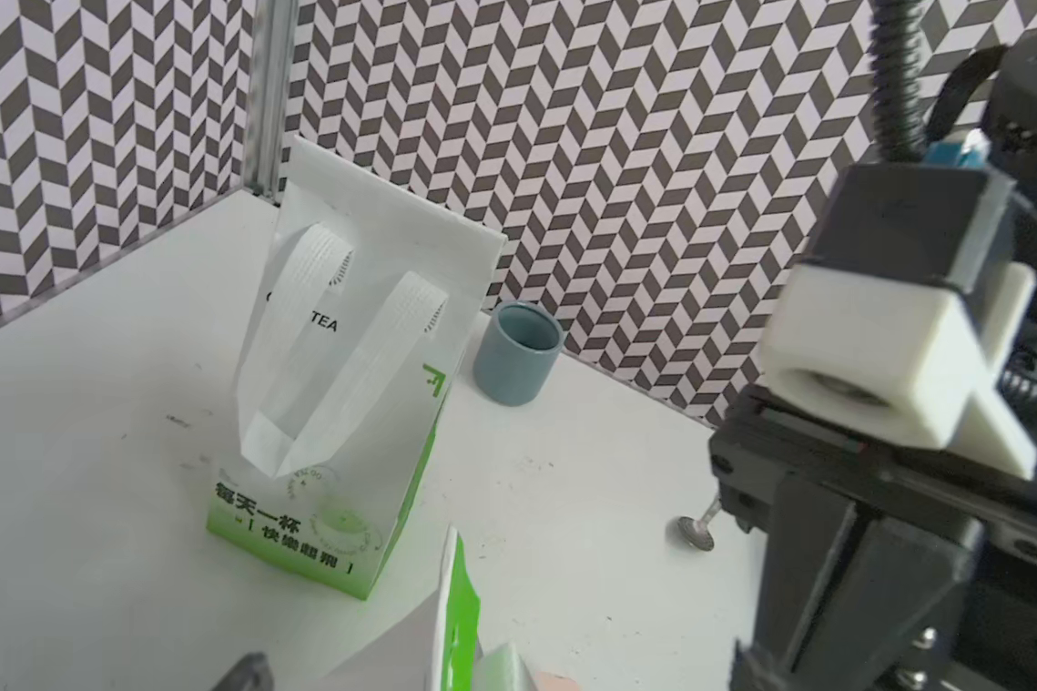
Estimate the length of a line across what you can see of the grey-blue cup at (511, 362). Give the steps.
Physical span ≈ 10.0 cm
Edges: (493, 399), (539, 307)
Span in the image = √((539 − 493)² + (399 − 307)²) = 103 px
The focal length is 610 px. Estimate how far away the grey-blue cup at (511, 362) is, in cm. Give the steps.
Distance from the camera = focal length × physical span / span in the image = 610 × 10.0 / 103 = 59.2 cm
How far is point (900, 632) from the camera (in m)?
0.14
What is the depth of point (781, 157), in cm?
60.7
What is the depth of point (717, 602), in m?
0.52
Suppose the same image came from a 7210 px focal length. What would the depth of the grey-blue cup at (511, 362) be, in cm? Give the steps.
Distance from the camera = focal length × physical span / span in the image = 7210 × 10.0 / 103 = 700.0 cm
